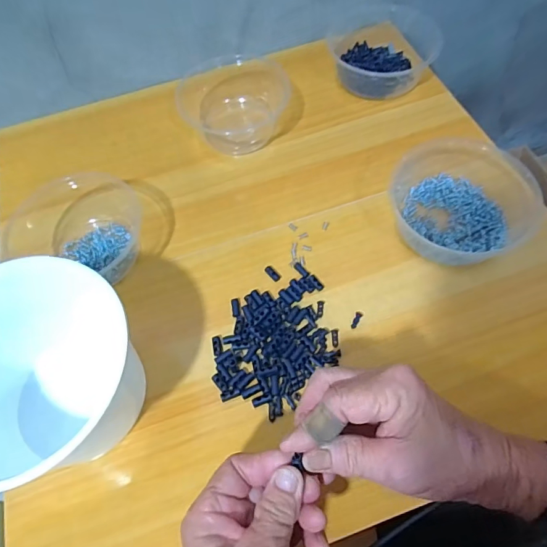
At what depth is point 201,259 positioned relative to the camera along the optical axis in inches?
18.35

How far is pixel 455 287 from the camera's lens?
0.427 m

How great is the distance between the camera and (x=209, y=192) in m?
0.515

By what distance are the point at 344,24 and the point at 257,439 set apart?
0.584m

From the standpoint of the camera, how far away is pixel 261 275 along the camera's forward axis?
1.472 feet

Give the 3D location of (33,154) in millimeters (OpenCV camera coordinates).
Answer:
(-308, -153, 542)

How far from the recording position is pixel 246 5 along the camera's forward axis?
0.555 m

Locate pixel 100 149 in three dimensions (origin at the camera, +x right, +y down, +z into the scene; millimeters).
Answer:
(-226, -162, 554)

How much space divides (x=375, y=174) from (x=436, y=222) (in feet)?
0.315

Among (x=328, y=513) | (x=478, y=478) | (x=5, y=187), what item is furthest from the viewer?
(x=5, y=187)

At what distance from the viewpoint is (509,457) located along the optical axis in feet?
0.845

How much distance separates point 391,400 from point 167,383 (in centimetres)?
22.6

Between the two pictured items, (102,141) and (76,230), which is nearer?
(76,230)

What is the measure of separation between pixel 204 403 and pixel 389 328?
190 millimetres

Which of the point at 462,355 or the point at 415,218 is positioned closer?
the point at 462,355

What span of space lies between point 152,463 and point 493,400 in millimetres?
306

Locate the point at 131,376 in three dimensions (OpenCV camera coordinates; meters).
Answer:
(-0.132, 0.096, 0.395)

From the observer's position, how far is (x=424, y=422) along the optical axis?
25.4cm

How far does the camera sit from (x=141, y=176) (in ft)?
1.737

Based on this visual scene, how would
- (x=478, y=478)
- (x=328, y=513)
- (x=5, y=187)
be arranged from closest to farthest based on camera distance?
(x=478, y=478) < (x=328, y=513) < (x=5, y=187)

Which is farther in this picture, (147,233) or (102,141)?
(102,141)

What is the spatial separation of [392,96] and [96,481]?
56.5 cm

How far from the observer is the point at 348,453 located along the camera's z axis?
0.266 m
